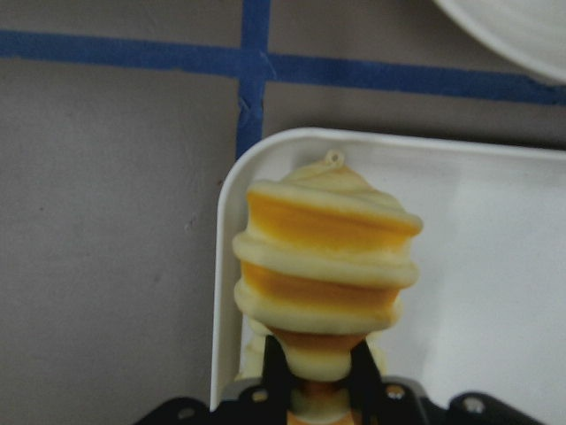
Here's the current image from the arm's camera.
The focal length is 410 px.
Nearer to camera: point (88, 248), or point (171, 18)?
point (171, 18)

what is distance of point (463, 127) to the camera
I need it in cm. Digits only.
15.8

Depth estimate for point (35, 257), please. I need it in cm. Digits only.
17.9

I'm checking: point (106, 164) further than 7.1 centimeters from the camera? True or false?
true

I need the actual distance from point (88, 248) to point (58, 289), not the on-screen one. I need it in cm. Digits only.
2.6

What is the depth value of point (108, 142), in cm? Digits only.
16.3

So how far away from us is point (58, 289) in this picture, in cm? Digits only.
18.3

